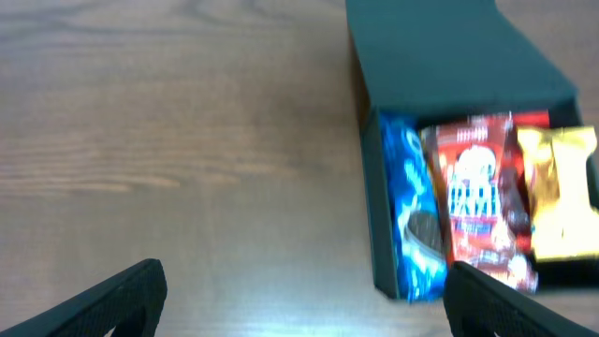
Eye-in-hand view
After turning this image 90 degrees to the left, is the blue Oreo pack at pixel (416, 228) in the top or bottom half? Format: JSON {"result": "top"}
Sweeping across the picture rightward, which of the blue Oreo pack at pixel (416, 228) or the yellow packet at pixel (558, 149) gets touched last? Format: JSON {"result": "the yellow packet"}
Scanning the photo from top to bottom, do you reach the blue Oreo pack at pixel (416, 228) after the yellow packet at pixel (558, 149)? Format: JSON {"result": "yes"}
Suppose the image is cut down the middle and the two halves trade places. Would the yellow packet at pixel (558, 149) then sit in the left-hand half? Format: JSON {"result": "yes"}
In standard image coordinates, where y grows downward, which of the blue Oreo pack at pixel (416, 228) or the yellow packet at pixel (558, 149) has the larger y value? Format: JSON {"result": "the blue Oreo pack"}
